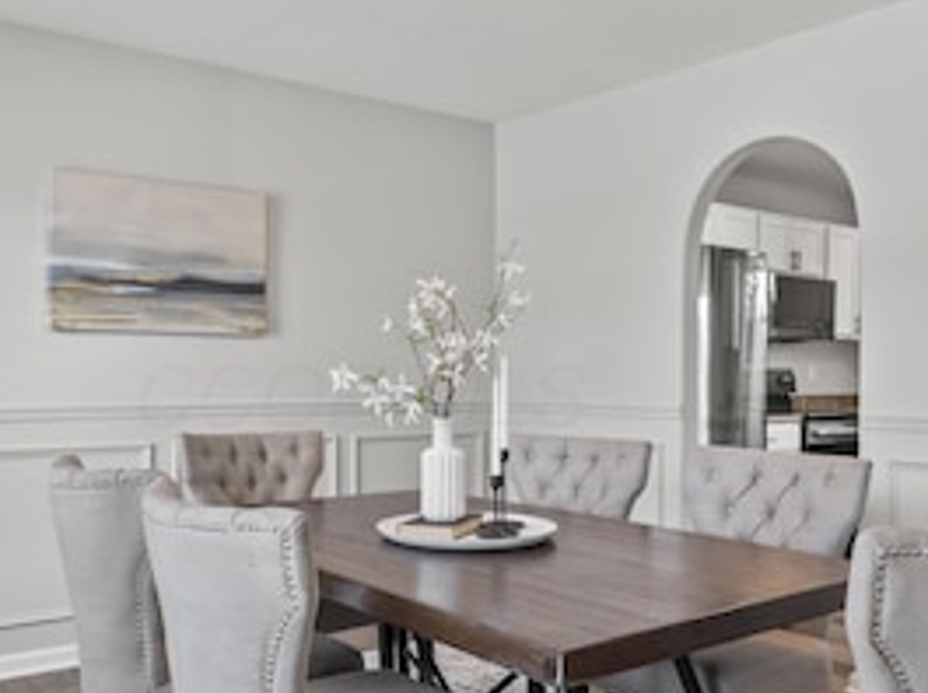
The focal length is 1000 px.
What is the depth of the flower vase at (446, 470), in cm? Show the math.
Edge pixels: (444, 417), (443, 523)
Real span ≈ 28.2 cm
Span in pixels = √((444 − 443)² + (523 − 417)²) = 106 px
Distance from the camera = focal length × real span ÷ span in pixels = 1000 × 28.2 ÷ 106 = 266.0 cm
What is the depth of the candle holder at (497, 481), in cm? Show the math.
Edge pixels: (507, 448), (483, 539)
Real span ≈ 24.1 cm
Span in pixels = √((507 − 483)² + (539 − 448)²) = 94 px
Distance from the camera = focal length × real span ÷ span in pixels = 1000 × 24.1 ÷ 94 = 256.4 cm
